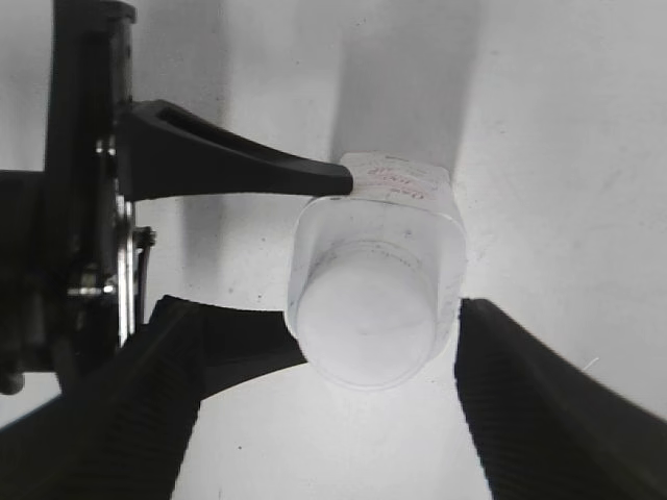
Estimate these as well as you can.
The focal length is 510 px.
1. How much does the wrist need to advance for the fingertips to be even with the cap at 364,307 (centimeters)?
1.3
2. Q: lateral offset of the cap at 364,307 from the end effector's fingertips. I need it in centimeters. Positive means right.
0.9
